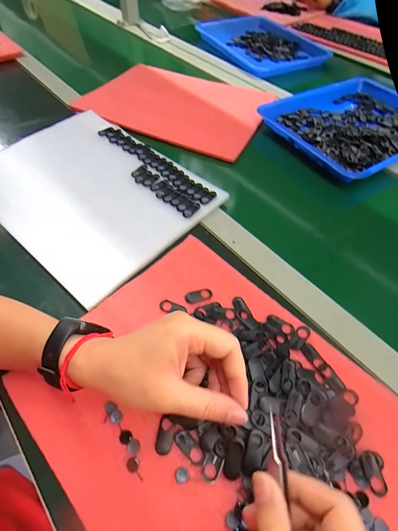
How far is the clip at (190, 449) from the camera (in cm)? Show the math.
Endpoints: (176, 432), (201, 463)
Real span ≈ 3.5 cm
Span in pixels = sqrt((201 - 176)^2 + (463 - 432)^2) = 40 px
Focal length ≈ 290 px
Depth = focal length * real span / span in pixels = 290 * 3.5 / 40 = 25.4 cm
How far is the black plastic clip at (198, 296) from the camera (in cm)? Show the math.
Endpoints: (185, 299), (212, 292)
Real span ≈ 3.3 cm
Span in pixels = sqrt((212 - 185)^2 + (299 - 292)^2) = 28 px
Depth = focal length * real span / span in pixels = 290 * 3.3 / 28 = 34.2 cm
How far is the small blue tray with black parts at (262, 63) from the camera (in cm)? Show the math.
Endpoints: (195, 25), (331, 54)
Real span ≈ 40.5 cm
Span in pixels = sqrt((331 - 195)^2 + (54 - 25)^2) = 139 px
Depth = focal length * real span / span in pixels = 290 * 40.5 / 139 = 84.5 cm
